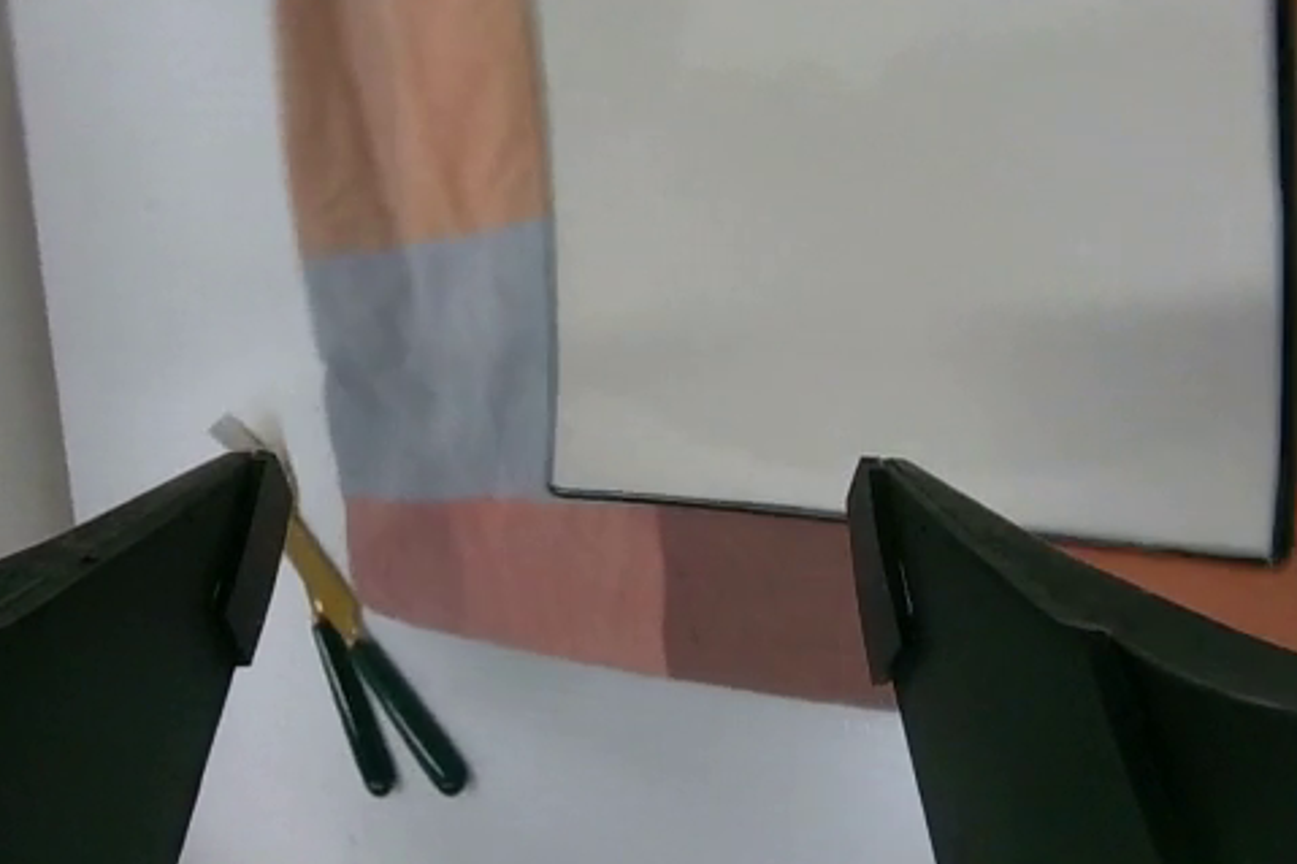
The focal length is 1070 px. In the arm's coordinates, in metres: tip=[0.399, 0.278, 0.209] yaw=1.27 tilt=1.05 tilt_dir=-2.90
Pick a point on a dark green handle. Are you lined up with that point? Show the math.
Dark green handle: pixel (445, 765)
Going straight down, the gripper lands at: (1016, 402)
Offset right in the image ≈ -0.243 m
Offset up in the image ≈ -0.170 m
Image right, in the arm's axes = (cos(yaw), sin(yaw)) = (cos(1.27), sin(1.27)) = (0.296, 0.955)
Image up, in the arm's axes = (-sin(yaw), cos(yaw)) = (-0.955, 0.296)
Move = offset right * image right + offset up * image up = -0.243 * (0.296, 0.955) + (-0.170) * (-0.955, 0.296) = (0.090, -0.282) m
Target = tip + move = (0.399, 0.278) + (0.090, -0.282) = (0.489, -0.004) m
Length of the move = sqrt(0.090^2 + (-0.282)^2) = 0.296 m
Lined up (within 0.02 m)? 0.296 >= 0.02, so no
